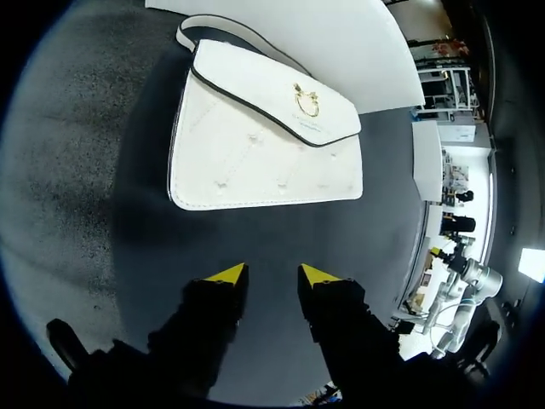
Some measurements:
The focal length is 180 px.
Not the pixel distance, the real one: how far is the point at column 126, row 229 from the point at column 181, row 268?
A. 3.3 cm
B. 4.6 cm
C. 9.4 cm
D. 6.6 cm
D
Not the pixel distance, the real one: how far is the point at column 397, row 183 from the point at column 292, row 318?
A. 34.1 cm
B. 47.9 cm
B
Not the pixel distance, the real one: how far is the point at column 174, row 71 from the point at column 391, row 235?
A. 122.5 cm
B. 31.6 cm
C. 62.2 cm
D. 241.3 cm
C
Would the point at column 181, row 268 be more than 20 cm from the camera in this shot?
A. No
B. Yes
A
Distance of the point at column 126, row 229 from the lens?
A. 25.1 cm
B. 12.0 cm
B
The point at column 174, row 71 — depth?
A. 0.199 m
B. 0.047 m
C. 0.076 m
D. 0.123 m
D
